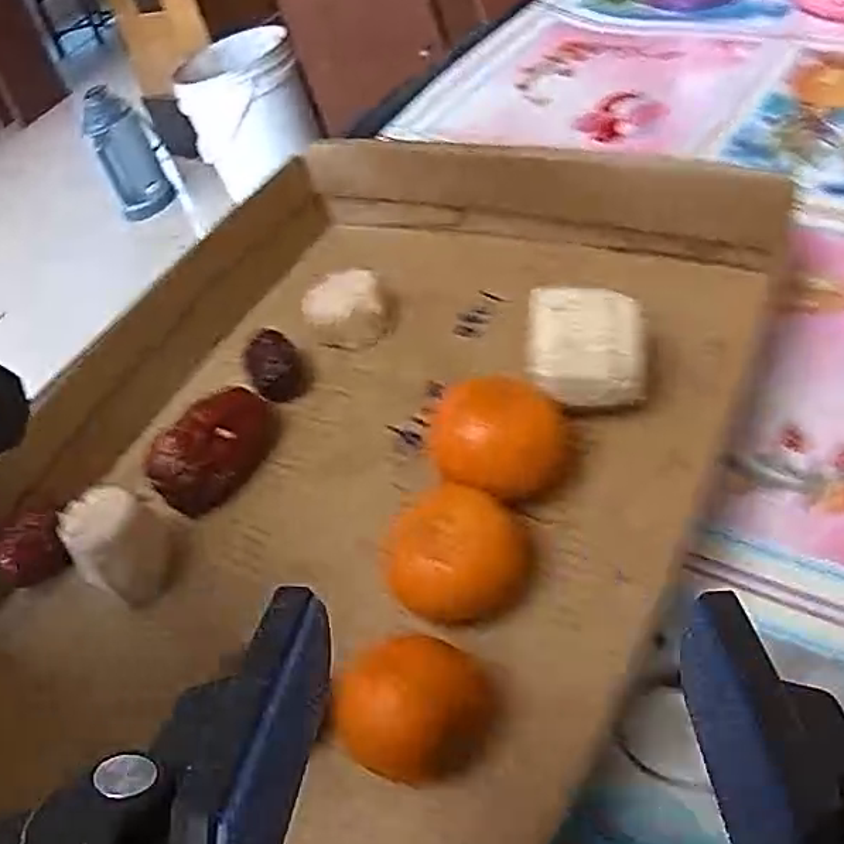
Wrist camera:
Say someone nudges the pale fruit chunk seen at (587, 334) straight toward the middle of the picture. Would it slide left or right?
left

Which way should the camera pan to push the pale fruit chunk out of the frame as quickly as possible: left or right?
left

